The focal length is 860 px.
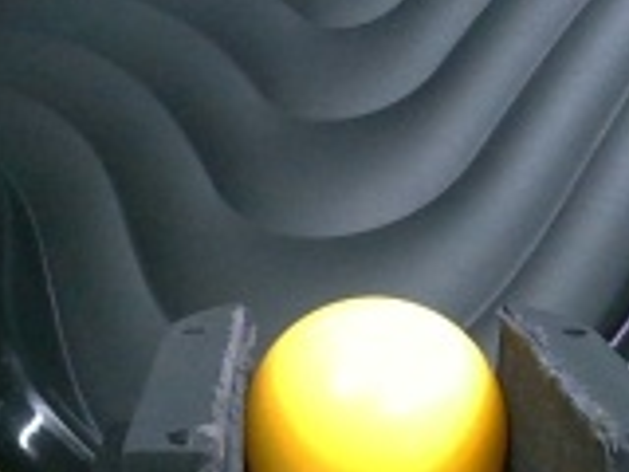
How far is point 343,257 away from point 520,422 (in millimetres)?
70

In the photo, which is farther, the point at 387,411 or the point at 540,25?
the point at 540,25

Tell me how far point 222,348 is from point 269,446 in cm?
1.2

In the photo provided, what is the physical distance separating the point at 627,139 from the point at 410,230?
0.05 m

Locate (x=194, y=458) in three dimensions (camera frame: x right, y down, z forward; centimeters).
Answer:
(-1.0, 1.9, 7.1)

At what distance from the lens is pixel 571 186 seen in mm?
162

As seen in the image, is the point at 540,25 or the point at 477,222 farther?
the point at 540,25

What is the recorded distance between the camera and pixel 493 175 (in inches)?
6.51

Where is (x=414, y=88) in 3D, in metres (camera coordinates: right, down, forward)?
(0.021, -0.030, 0.181)

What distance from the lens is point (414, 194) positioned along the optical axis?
164 millimetres

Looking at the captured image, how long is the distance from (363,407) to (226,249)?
3.12 inches

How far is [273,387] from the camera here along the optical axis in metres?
0.09

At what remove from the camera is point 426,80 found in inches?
7.15

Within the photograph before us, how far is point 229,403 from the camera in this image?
0.275ft

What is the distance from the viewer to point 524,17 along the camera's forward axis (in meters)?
0.19

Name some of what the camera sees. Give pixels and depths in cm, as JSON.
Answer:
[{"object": "yellow ball", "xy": [375, 426], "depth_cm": 8.6}]

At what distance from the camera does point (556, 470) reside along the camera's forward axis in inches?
3.20

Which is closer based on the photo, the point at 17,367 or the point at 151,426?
the point at 151,426
